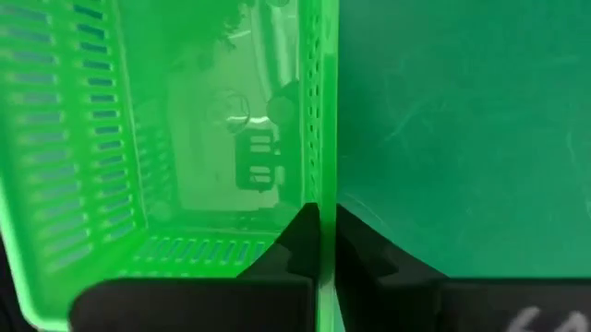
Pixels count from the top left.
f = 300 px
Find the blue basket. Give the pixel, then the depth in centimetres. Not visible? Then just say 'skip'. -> skip
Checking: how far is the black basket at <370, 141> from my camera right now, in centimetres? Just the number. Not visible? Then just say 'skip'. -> skip
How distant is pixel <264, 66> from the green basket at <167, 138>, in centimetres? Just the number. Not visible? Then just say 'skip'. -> 5.9
